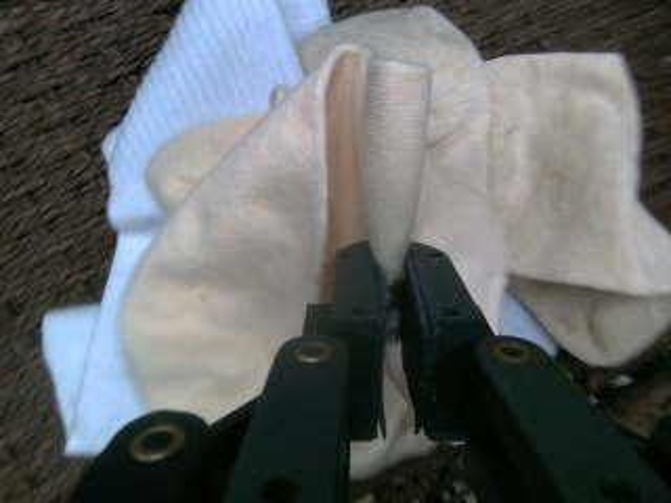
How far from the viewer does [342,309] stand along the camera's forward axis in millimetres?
81

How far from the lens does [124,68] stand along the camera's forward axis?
0.527 ft

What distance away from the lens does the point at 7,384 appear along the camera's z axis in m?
0.16

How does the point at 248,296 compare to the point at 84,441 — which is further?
the point at 84,441

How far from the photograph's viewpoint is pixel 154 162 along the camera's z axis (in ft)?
0.45

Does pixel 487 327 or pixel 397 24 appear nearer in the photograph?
pixel 487 327

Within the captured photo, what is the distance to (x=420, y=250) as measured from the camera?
104mm

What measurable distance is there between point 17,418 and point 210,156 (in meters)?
0.11

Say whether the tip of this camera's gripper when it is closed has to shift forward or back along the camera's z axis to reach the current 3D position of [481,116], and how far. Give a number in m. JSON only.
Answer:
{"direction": "forward", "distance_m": 0.036}

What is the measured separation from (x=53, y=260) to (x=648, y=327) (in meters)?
0.22

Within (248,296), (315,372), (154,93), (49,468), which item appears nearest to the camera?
(315,372)

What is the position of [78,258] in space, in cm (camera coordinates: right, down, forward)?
(-9.0, 0.3, 16.0)

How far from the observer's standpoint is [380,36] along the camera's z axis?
146 millimetres

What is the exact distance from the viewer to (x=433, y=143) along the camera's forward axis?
14.7 cm

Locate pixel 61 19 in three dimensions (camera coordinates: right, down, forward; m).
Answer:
(-0.094, -0.080, 0.157)

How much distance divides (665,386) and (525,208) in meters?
0.09

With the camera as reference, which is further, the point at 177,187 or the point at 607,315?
the point at 607,315

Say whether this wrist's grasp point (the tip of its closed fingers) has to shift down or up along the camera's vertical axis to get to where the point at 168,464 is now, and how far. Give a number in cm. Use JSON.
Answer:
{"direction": "down", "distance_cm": 1.8}

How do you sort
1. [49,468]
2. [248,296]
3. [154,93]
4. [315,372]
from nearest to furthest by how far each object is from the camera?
[315,372], [248,296], [154,93], [49,468]

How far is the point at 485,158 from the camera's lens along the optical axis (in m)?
0.15

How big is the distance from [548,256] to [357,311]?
0.10 m

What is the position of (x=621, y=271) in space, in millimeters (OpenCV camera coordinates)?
(90, 6, 141)

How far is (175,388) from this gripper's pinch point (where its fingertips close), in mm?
62

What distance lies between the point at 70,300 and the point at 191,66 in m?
0.09

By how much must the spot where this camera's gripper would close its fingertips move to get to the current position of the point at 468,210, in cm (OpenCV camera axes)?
(3.0, -2.0, 2.8)

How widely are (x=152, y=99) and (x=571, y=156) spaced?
139mm

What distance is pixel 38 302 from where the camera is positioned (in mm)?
158
